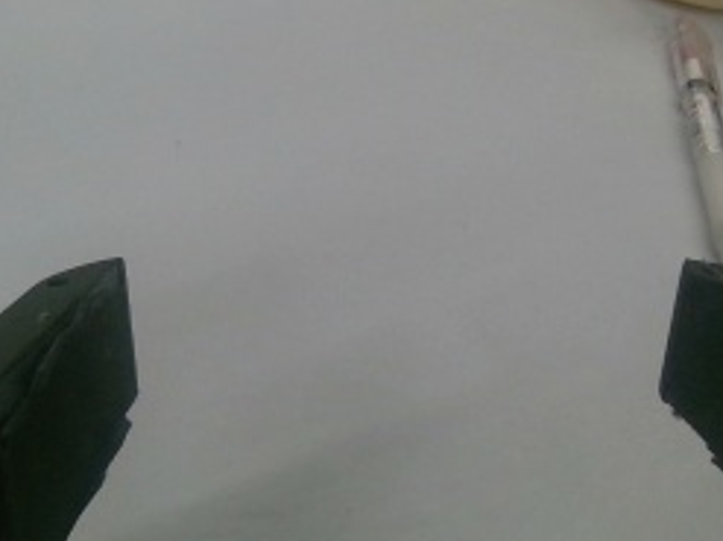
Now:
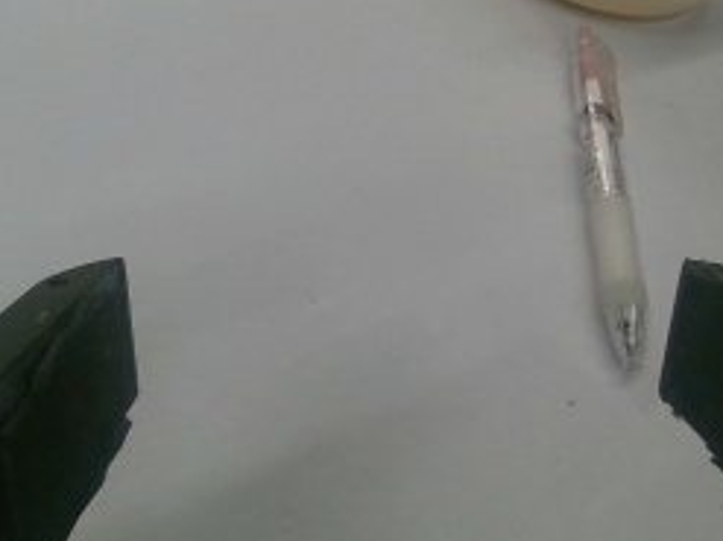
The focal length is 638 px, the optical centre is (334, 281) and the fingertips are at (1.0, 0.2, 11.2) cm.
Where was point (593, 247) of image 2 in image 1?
[703, 199]
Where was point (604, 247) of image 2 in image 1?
[713, 196]
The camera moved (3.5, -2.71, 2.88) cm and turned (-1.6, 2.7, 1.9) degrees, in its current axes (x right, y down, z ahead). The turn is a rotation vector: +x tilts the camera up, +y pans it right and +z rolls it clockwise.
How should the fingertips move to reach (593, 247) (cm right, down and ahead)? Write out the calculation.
Same point in image 1: (703, 199)
Lens distortion: small
Without the rotation = (703, 199) rotated by (1.6, -2.7, -1.9) degrees = (662, 172)
Disparity in y = 172 − 247 = -75 px
Pixels from centre = 172 − 281 = -109 px
Depth = (focal length × move down − pixels from centre × move ahead) ÷ disparity = (638 × (-2.71) − (-109) × 2.88) ÷ (-75) = (-1728.98 − (-313.92)) ÷ (-75) = -1415.06 ÷ (-75) = 18.9 cm
Right of the camera = (x − centre x) × depth ÷ focal length = (593 − 334) × 18.9 ÷ 638 = 7.7 cm
Down from the camera = (y − centre y) × depth ÷ focal length = (247 − 281) × 18.9 ÷ 638 = -1.0 cm
From the fingertips = (right, down, depth) − fingertips = (7.7, -1.0, 18.9) − (1.0, 0.2, 11.2) = (6.7, -1.2, 7.7) cm
Is that point where the fingertips would close? no
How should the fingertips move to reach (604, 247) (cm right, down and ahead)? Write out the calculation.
Same point in image 1: (713, 196)
Lens distortion: small
Without the rotation = (713, 196) rotated by (1.6, -2.7, -1.9) degrees = (672, 168)
Disparity in y = 168 − 247 = -79 px
Pixels from centre = 168 − 281 = -113 px
Depth = (focal length × move down − pixels from centre × move ahead) ÷ disparity = (638 × (-2.71) − (-113) × 2.88) ÷ (-79) = (-1728.98 − (-325.44)) ÷ (-79) = -1403.54 ÷ (-79) = 17.8 cm
Right of the camera = (x − centre x) × depth ÷ focal length = (604 − 334) × 17.8 ÷ 638 = 7.5 cm
Down from the camera = (y − centre y) × depth ÷ focal length = (247 − 281) × 17.8 ÷ 638 = -0.9 cm
From the fingertips = (right, down, depth) − fingertips = (7.5, -0.9, 17.8) − (1.0, 0.2, 11.2) = (6.5, -1.1, 6.6) cm
Is that point where the fingertips would close? no
